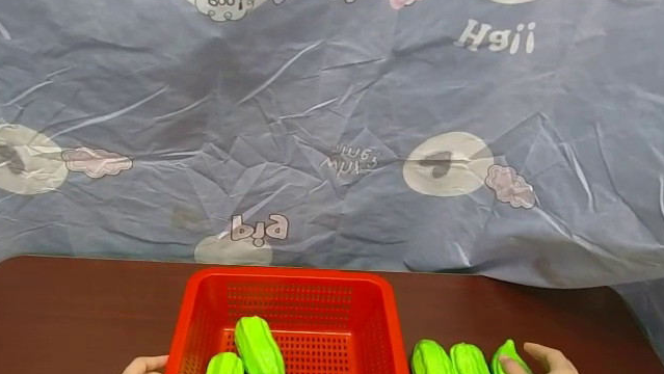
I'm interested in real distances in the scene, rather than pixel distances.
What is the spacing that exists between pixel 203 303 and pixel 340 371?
210mm

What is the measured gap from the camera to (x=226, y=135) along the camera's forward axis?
2.235 ft

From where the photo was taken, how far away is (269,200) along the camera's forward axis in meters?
0.778

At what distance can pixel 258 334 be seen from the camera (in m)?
0.626

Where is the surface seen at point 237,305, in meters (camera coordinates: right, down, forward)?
(-0.131, 0.182, 0.662)

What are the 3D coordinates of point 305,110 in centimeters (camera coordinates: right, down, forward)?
(-3.7, -11.5, 67.8)

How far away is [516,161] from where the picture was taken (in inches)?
28.27

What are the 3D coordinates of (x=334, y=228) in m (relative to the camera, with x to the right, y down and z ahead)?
(0.004, 0.079, 0.844)

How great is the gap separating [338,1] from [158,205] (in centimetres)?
42.7

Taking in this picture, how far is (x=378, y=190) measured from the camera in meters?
0.792

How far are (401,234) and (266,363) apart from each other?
376 millimetres

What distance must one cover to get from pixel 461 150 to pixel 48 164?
60.2cm

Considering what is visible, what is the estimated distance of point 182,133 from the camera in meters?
0.666

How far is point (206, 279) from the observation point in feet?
2.079

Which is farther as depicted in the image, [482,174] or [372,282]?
[482,174]

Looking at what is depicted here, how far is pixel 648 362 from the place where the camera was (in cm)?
68.9

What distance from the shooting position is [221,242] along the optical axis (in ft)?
2.703

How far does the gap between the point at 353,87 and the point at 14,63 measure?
41.5 centimetres

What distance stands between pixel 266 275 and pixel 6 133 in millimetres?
413
